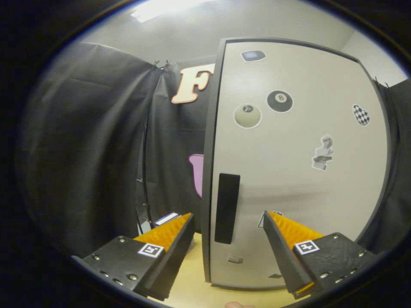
the spot at pixel <123, 182> farther than the pale cabinet door @ <295, 171> by: 52.9 centimetres
the pale cabinet door @ <295, 171> / the spot at pixel <181, 124> distance: 65.4 centimetres
closer one (the spot at pixel <279, 162>, the spot at pixel <193, 63>): the spot at pixel <279, 162>
the spot at pixel <181, 124> depth (from camera): 73.5 centimetres
farther target (the spot at pixel <146, 213>, the spot at pixel <280, 156>): the spot at pixel <146, 213>
sensor-to-spot at pixel <312, 75> distance: 15.5 centimetres
